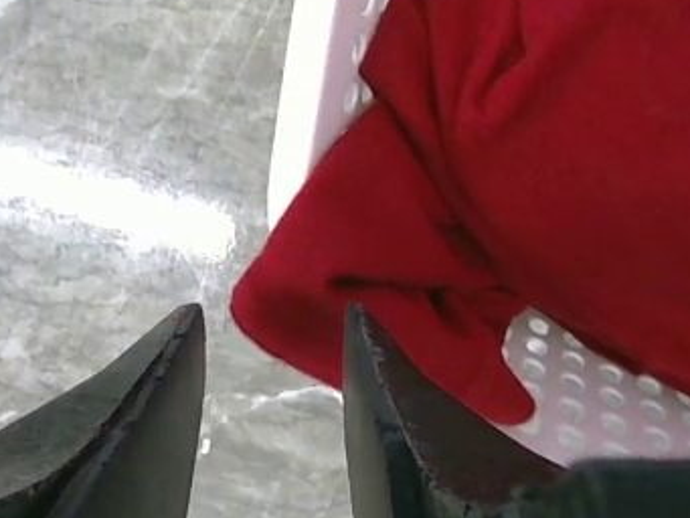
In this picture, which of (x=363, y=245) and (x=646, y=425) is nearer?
(x=363, y=245)

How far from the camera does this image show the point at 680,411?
227mm

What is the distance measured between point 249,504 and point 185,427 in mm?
195

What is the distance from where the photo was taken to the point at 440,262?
0.644 ft

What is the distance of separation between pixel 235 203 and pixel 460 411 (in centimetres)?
19.3

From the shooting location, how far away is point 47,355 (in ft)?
1.025

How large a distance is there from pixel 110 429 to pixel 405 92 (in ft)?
0.417

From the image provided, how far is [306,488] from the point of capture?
30.7cm

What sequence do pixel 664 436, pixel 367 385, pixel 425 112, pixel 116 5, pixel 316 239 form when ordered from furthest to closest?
pixel 116 5 → pixel 664 436 → pixel 425 112 → pixel 316 239 → pixel 367 385

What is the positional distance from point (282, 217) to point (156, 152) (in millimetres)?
123

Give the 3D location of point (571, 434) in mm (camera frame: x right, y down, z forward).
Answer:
(58, 45, 210)

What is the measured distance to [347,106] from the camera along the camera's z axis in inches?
7.52

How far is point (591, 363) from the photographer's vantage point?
0.778 ft

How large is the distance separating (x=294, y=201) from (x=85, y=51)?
142mm

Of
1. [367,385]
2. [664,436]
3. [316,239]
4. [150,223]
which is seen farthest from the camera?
[150,223]

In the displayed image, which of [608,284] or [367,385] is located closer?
[367,385]

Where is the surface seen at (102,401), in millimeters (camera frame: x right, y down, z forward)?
(-30, 17, 97)

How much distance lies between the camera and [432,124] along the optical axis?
7.71 inches

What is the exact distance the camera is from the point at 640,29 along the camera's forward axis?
18.1 cm

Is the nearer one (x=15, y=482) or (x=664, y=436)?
(x=15, y=482)

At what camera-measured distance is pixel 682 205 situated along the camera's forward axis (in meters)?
0.188

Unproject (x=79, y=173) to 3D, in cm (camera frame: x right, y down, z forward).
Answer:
(-9.7, -3.2, 28.5)

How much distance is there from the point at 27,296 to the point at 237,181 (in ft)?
0.333
